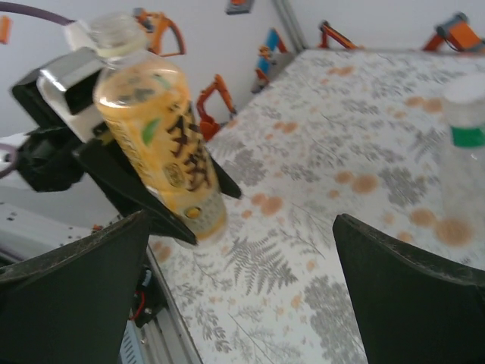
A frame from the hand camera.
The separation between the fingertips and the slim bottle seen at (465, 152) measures 25.4 cm.
